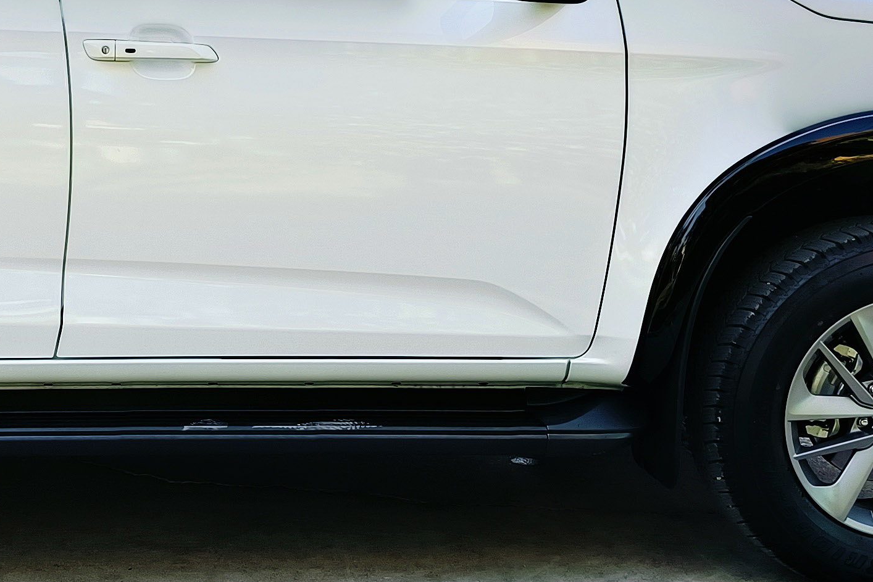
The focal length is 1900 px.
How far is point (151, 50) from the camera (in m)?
3.649
